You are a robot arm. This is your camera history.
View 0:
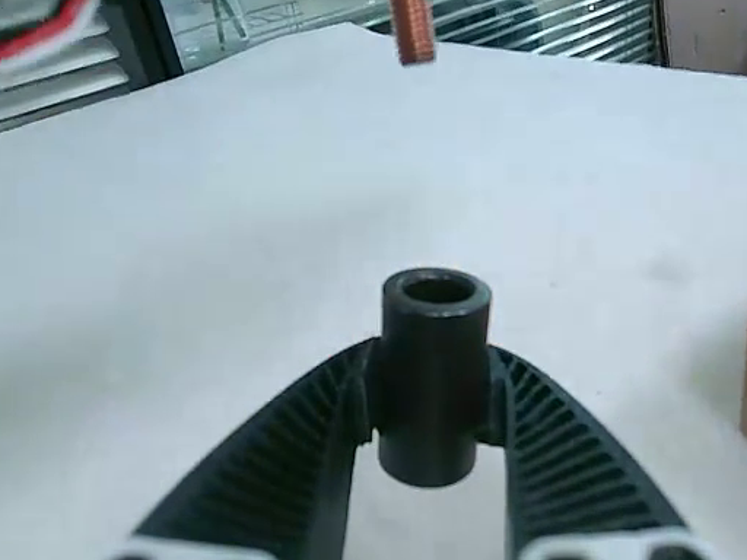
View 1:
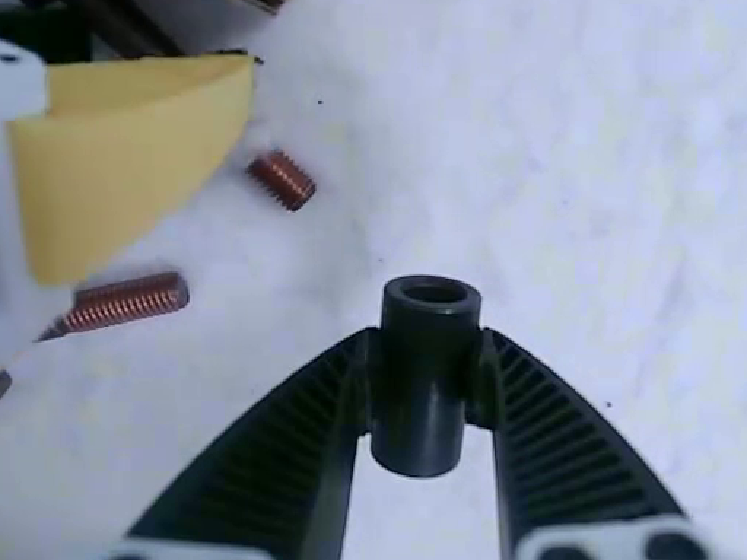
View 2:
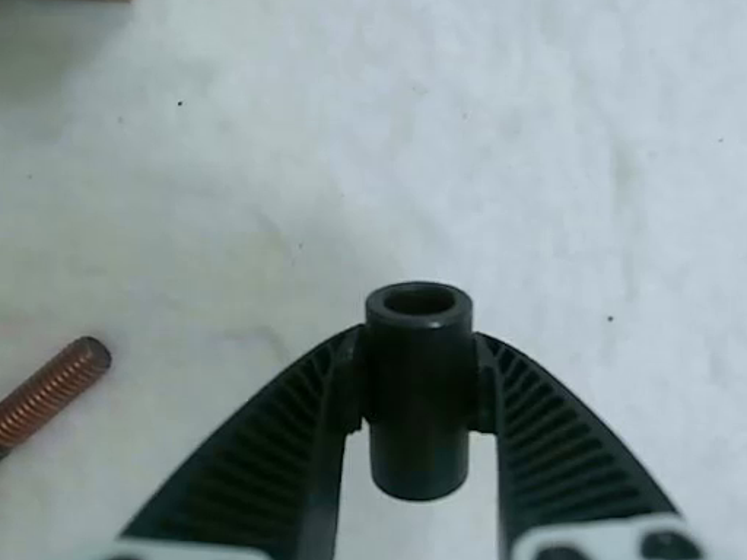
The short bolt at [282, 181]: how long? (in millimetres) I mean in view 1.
14 mm
